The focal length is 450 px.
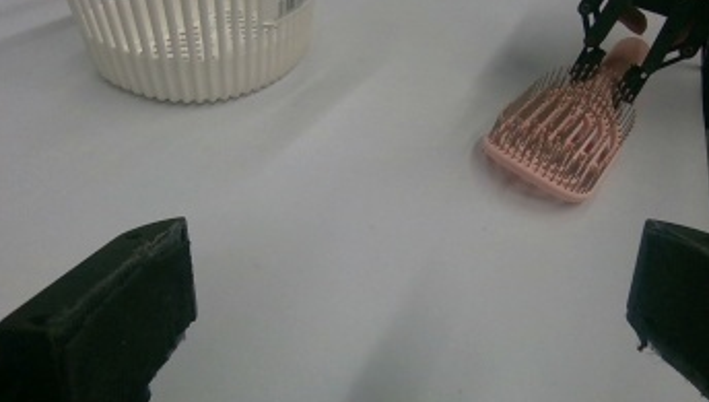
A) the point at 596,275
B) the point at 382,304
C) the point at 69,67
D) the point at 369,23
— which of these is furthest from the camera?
the point at 369,23

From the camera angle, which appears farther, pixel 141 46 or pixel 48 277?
pixel 141 46

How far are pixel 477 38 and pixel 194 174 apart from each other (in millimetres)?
273

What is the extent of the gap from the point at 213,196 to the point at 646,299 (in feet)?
0.636

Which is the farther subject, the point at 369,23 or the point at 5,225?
the point at 369,23

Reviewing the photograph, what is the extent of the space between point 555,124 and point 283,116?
17.3 cm

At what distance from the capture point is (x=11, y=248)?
0.195 m

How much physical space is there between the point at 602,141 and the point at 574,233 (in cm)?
7.8

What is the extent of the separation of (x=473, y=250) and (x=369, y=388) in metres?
0.089

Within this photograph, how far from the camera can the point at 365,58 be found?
0.337 m

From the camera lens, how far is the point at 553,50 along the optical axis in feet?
1.275

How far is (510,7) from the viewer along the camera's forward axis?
1.444 ft

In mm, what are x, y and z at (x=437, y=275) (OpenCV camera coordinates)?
(40, 35, 212)

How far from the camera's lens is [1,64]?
0.276 m

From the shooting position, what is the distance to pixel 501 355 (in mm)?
187

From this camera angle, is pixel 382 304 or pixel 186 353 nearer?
pixel 186 353

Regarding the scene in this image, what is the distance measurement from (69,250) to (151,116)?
0.096 m

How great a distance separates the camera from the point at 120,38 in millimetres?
239

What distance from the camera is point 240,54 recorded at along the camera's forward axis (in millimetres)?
256

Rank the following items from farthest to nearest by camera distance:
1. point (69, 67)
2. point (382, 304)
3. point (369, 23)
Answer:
point (369, 23), point (69, 67), point (382, 304)

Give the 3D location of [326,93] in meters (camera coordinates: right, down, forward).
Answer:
(-0.018, -0.072, 0.301)

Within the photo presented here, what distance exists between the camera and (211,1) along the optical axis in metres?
0.227

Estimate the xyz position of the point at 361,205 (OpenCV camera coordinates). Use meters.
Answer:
(0.004, 0.002, 0.236)
